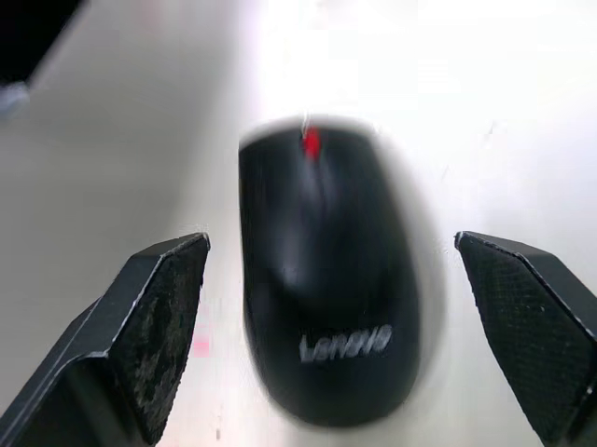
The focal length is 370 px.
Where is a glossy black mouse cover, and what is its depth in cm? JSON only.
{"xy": [326, 345], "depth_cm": 10.8}
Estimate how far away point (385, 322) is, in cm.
11.3
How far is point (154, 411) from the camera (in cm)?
6.6
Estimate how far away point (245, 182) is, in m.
0.151
